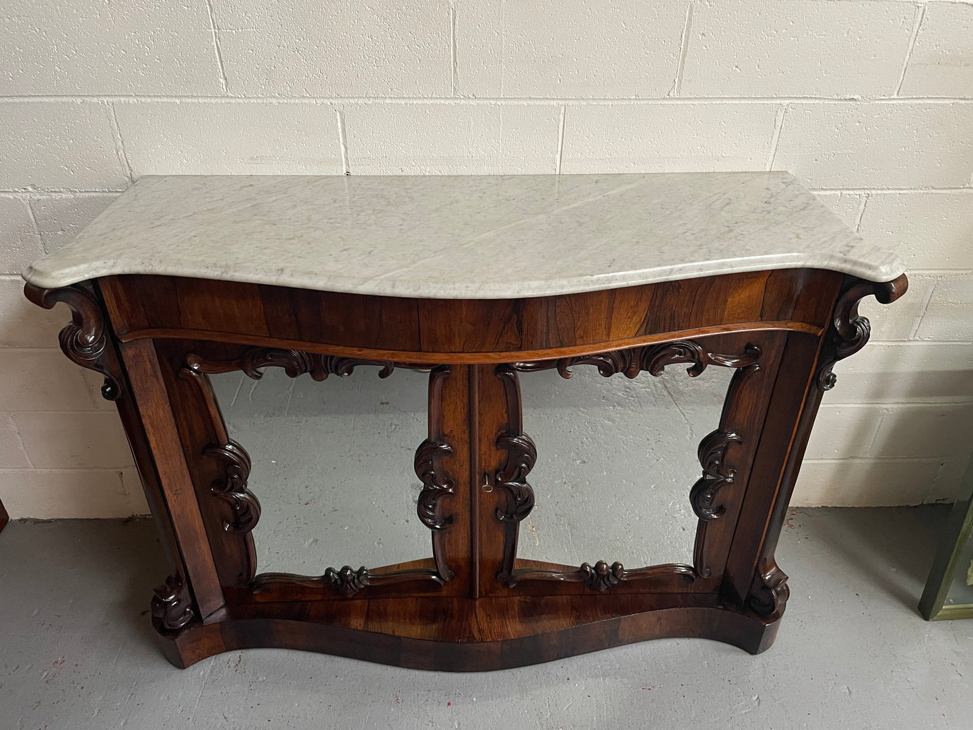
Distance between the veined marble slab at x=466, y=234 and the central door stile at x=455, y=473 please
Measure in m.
0.44
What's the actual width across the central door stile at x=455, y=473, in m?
0.05
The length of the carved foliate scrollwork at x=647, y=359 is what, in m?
0.39
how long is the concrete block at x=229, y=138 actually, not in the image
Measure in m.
0.37
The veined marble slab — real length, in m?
1.33
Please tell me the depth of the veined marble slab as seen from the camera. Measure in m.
1.52
